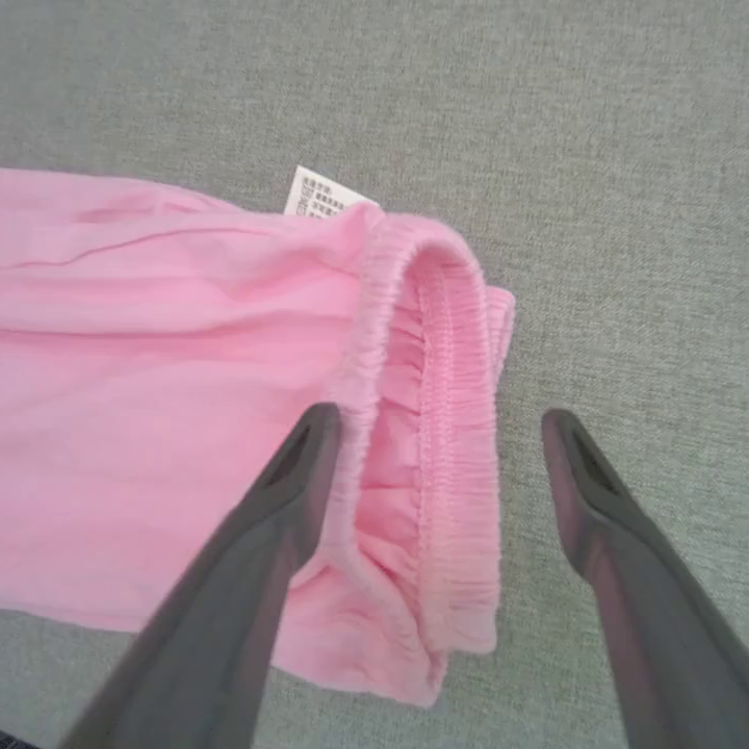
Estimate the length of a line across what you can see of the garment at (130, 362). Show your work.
Actual span ~ 14.0 cm
Edge pixels: (103, 627), (149, 183)
Span in pixels = sqrt((149 - 103)**2 + (627 - 183)**2) = 446 px
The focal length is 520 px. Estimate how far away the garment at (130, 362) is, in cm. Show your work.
Distance = focal length * actual span / span in pixels = 520 * 14.0 / 446 = 16.3 cm
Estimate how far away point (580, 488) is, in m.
0.085
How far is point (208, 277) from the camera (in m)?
0.148
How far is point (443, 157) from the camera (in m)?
0.158
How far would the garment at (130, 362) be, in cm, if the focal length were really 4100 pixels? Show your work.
Distance = focal length * actual span / span in pixels = 4100 * 14.0 / 446 = 128.7 cm
